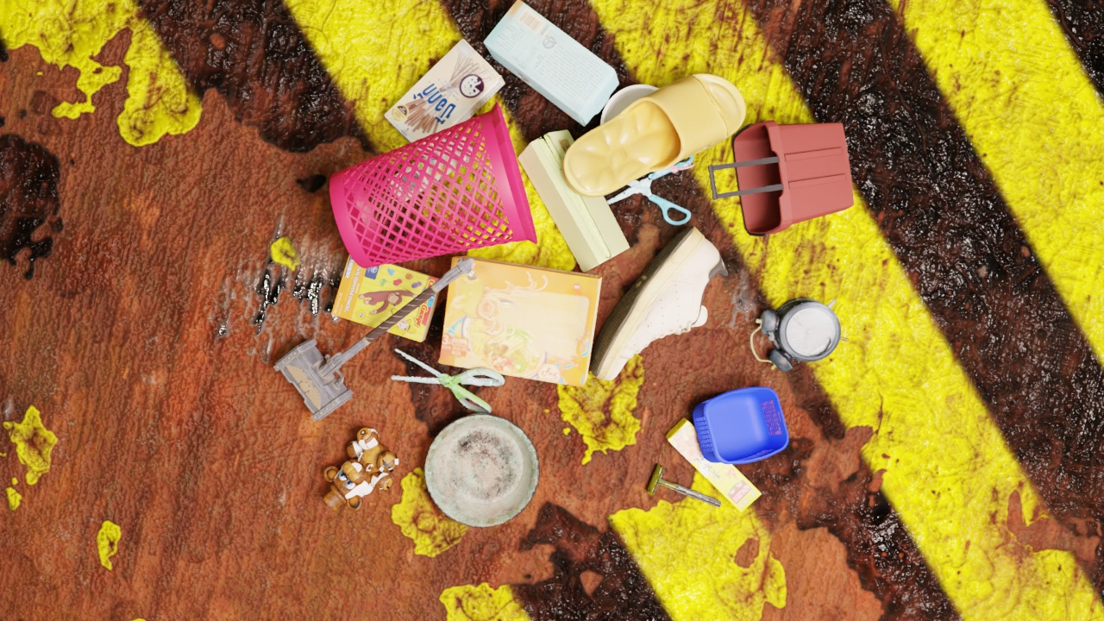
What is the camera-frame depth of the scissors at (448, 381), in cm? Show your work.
Edges: (396, 352), (503, 376)
True span across the view: about 14.6 cm
Span in pixels = sqrt((503 - 396)^2 + (376 - 352)^2) = 110 px
Focal length: about 790 px
Depth = focal length * true span / span in pixels = 790 * 14.6 / 110 = 104.9 cm
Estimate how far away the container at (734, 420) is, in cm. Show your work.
Edges: (697, 437), (783, 416)
True span across the view: about 12.1 cm
Span in pixels = sqrt((783 - 697)^2 + (437 - 416)^2) = 89 px
Depth = focal length * true span / span in pixels = 790 * 12.1 / 89 = 107.4 cm
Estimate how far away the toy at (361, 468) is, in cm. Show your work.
Edges: (383, 444), (329, 506)
True span across the view: about 11.2 cm
Span in pixels = sqrt((383 - 329)^2 + (506 - 444)^2) = 82 px
Depth = focal length * true span / span in pixels = 790 * 11.2 / 82 = 107.9 cm
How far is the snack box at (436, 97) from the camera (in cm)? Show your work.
Edges: (404, 137), (485, 59)
True span across the view: about 15.1 cm
Span in pixels = sqrt((485 - 404)^2 + (137 - 59)^2) = 112 px
Depth = focal length * true span / span in pixels = 790 * 15.1 / 112 = 106.5 cm
